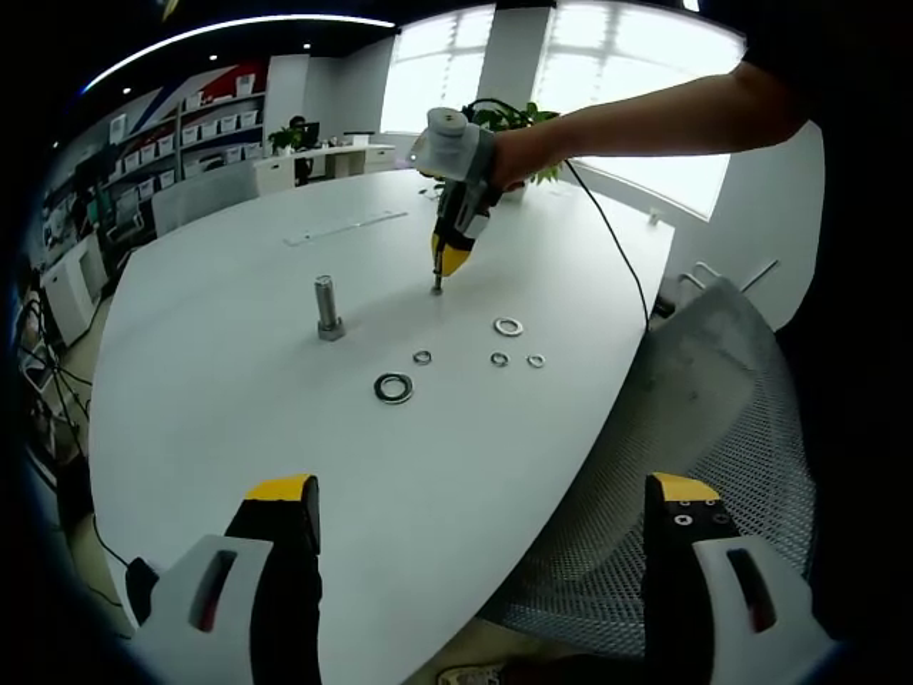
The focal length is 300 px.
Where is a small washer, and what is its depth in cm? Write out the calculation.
Location: (385, 378)
Edges: (374, 388), (411, 388)
Size in the image = 411 - 374 = 37 px
True size ≈ 3.4 cm
Depth = focal length · true size / size in the image = 300 · 3.4 / 37 = 27.6 cm
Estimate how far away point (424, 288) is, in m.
0.400
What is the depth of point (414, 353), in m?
0.302
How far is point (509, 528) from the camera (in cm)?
18.2
